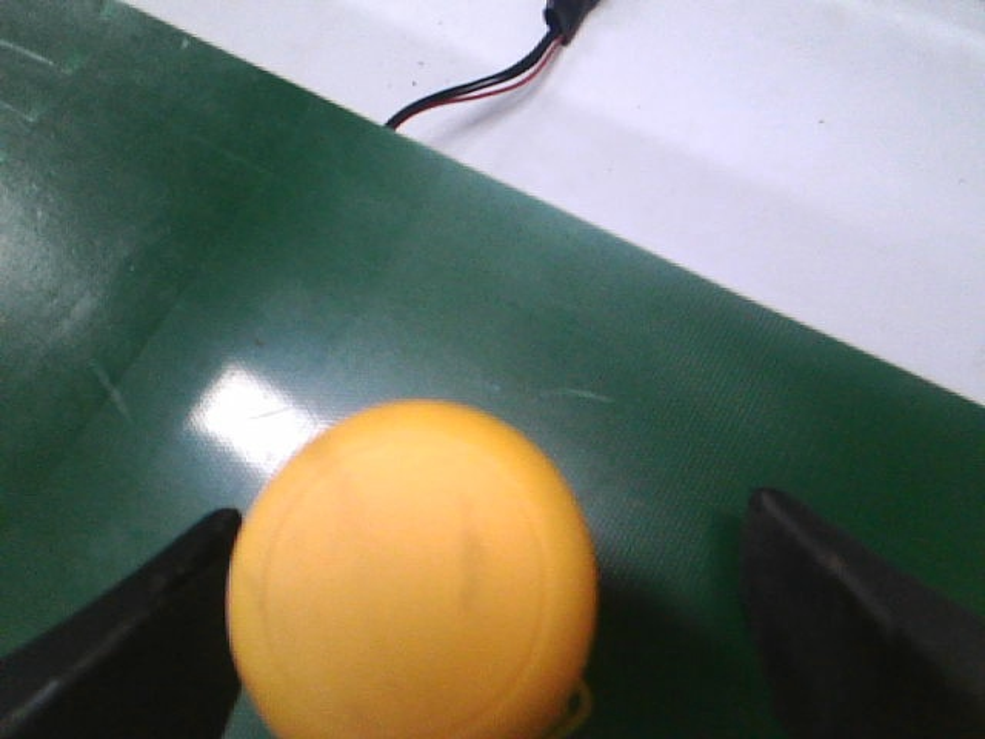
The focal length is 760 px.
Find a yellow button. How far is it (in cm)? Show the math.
Location: (411, 576)
Edges: (231, 569), (594, 569)
Size in pixels = 594 − 231 = 363 px
Real size ≈ 4.2 cm
Distance = focal length × real size / size in pixels = 760 × 4.2 / 363 = 8.8 cm
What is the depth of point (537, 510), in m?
0.09
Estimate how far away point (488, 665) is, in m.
0.08
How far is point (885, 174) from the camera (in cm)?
24.3
